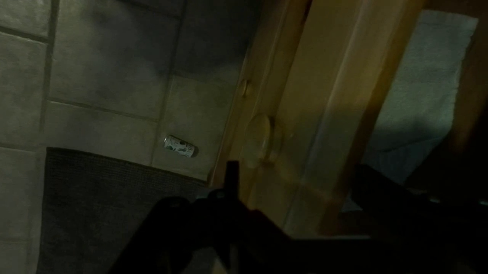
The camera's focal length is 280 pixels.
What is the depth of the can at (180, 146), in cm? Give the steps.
True span ~ 12.3 cm
Endpoints: (164, 139), (197, 154)
Apparent span = sqrt((197 - 164)**2 + (154 - 139)**2) = 36 px
Depth = focal length * true span / apparent span = 280 * 12.3 / 36 = 95.7 cm
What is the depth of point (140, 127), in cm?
87.8
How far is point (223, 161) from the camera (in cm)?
84.2
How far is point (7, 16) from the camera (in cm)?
70.8
